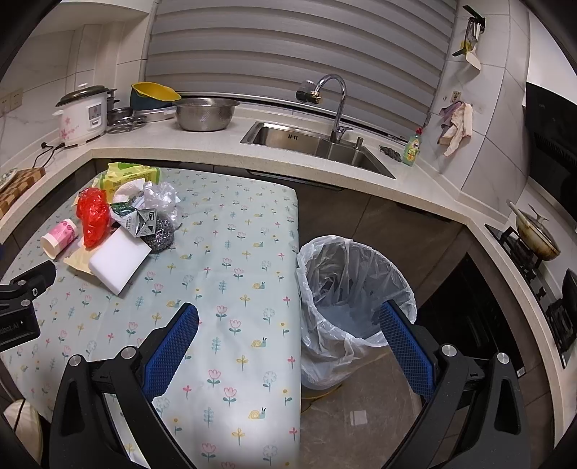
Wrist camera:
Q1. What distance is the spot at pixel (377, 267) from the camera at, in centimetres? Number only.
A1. 48.7

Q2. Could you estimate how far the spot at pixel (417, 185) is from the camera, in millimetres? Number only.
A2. 789

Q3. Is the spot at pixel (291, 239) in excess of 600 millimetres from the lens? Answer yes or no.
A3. No.

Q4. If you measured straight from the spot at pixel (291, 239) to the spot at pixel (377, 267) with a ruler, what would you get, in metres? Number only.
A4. 0.211

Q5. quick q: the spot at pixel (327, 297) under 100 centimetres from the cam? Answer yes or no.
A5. Yes.

